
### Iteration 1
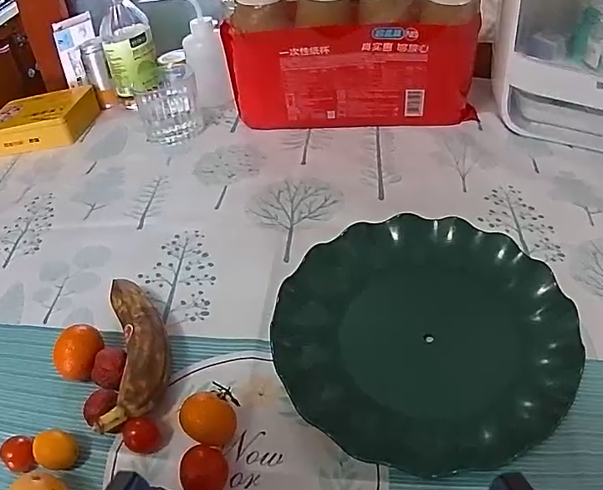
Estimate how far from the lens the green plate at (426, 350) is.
It's about 37.6 centimeters away.

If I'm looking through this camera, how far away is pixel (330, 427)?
It's 31.7 centimeters away.

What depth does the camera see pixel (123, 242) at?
Around 51.4 centimeters.


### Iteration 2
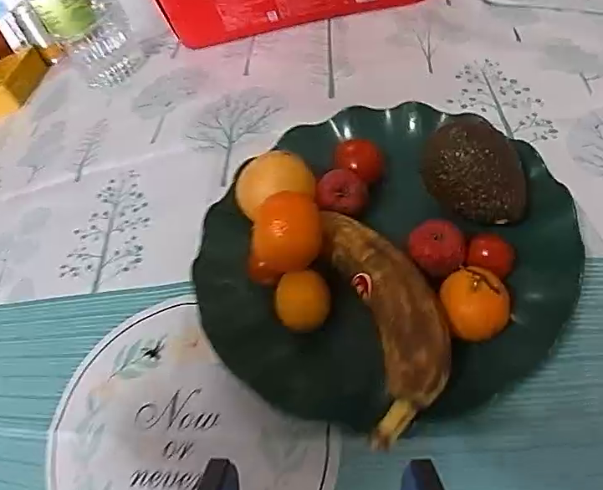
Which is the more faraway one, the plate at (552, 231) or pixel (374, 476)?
Probably the plate at (552, 231).

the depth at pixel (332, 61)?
I'd say 47.5 centimeters.

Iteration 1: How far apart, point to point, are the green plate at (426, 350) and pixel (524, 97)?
I'd say 37.0 centimeters.

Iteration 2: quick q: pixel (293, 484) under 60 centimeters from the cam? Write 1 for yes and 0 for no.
1

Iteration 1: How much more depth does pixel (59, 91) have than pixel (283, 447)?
Roughly 39.8 centimeters.

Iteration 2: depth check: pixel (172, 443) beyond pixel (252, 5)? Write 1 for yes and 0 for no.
0

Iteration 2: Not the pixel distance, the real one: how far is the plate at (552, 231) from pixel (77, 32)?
Roughly 64.8 centimeters in a straight line.

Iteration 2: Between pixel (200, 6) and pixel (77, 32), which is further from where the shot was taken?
Probably pixel (77, 32).

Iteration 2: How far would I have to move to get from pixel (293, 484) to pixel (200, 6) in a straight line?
The distance is about 47.0 centimeters.

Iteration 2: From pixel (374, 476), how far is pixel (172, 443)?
Somewhere around 12.5 centimeters.

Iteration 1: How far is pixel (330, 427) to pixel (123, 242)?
Straight line: 31.0 centimeters.

